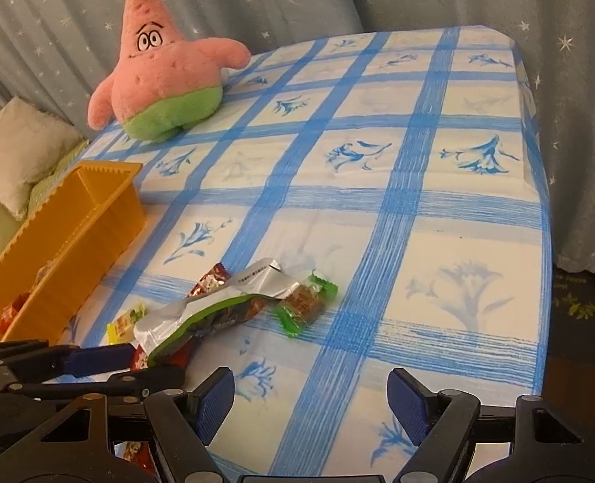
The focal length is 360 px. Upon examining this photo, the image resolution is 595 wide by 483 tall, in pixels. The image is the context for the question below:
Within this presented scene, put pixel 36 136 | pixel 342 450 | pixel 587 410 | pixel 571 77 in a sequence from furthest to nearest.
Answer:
pixel 36 136 → pixel 587 410 → pixel 571 77 → pixel 342 450

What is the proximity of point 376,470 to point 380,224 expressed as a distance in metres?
0.165

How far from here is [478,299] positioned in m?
0.192

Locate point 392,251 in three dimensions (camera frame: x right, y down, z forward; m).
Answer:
(0.063, 0.006, 0.239)

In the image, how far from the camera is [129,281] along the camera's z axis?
0.327 m

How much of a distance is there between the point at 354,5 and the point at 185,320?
61.5cm

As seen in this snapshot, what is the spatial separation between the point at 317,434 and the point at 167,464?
136 mm

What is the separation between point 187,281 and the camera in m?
0.296

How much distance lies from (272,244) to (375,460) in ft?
0.582

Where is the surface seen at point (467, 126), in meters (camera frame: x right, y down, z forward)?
(0.151, -0.108, 0.296)

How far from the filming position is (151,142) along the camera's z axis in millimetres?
544

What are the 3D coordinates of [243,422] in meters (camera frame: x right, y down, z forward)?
(-0.033, 0.105, 0.194)

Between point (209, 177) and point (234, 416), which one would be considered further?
point (209, 177)

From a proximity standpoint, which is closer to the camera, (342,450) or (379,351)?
(342,450)

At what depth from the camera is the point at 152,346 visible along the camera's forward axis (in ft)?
0.702

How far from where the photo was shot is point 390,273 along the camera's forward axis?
0.749 feet

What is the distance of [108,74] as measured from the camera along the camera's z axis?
91.9cm

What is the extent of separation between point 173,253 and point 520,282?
0.931ft

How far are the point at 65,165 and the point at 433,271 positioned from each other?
1273mm

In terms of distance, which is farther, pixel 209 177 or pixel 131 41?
pixel 131 41

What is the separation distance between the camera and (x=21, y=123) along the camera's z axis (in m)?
1.080

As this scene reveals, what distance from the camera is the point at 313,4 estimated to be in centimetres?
55.9

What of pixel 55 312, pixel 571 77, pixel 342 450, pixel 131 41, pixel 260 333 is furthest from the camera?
pixel 571 77
